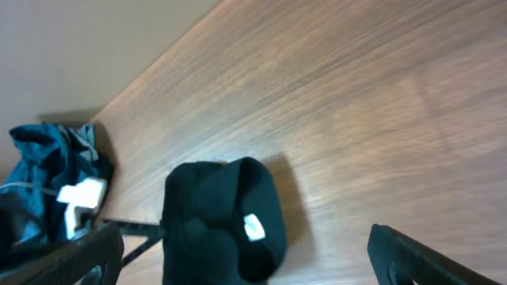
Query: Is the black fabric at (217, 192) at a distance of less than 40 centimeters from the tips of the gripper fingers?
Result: Yep.
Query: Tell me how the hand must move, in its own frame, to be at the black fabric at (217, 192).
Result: 4.9 centimeters to the left, 14.5 centimeters down, 22.9 centimeters forward.
